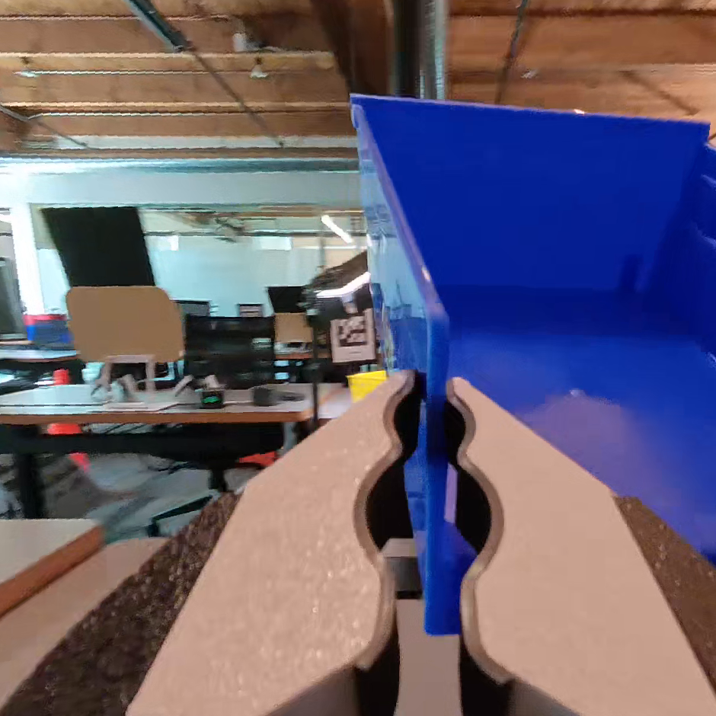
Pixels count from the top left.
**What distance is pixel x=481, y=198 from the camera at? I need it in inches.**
I'd estimate 14.6 in.

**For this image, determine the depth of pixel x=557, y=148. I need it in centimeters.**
35.9 cm, roughly.

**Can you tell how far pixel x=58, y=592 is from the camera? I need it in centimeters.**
It's 65.9 cm away.

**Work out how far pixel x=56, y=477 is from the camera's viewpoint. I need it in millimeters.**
2716 mm, roughly.

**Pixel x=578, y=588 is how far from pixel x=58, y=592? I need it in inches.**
~28.0 in

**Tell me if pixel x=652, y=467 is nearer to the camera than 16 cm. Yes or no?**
no

